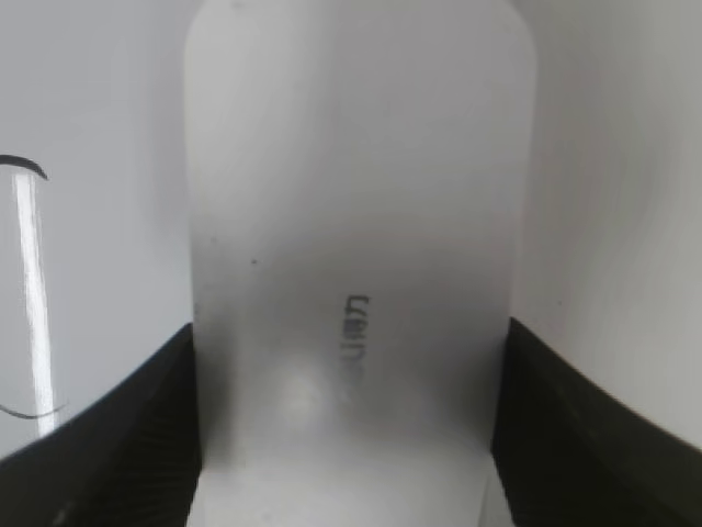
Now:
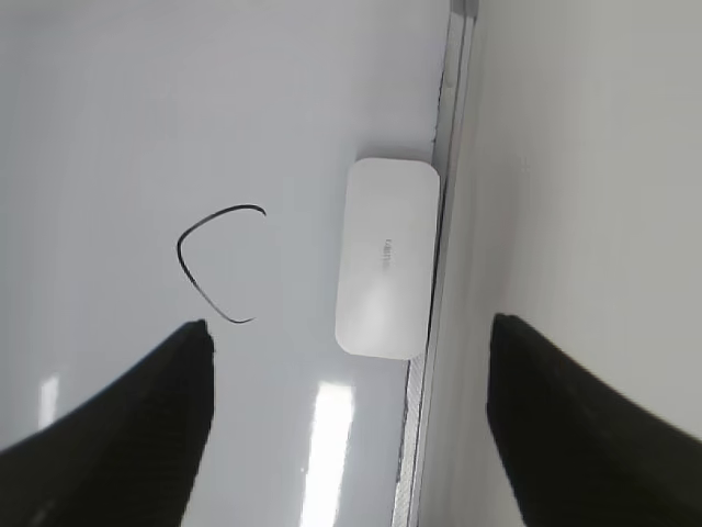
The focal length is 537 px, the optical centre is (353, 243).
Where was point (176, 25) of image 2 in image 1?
out of view
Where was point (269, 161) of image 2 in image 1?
[37, 43]
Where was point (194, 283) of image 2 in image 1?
out of view
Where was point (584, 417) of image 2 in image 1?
on the gripper
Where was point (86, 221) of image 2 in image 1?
out of view
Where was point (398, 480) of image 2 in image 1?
out of view
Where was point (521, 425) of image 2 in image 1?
on the gripper
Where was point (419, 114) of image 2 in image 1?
out of view
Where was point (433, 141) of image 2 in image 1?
out of view
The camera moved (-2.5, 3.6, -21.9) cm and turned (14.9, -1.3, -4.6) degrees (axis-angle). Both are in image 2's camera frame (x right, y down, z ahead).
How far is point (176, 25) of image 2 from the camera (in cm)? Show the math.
In image 1: out of view, so can't triangulate
Depth ≈ 39.9 cm
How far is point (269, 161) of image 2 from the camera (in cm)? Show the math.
In image 1: (37, 43)
Lens distortion: small
With the camera's turn undone = (37, 43) rotated by (-14.9, 1.3, 4.6) degrees = (83, 170)
Parallax in x = 83 - 269 = -186 px
Pixels from centre = 83 - 353 = -270 px
Depth = (focal length · move right - pixels from centre · move ahead) / parallax = (537 · (-2.5) - (-270) · (-21.9)) / (-186) = (-1342.5 - 5913) / (-186) = -7255.5 / (-186) = 39.0 cm
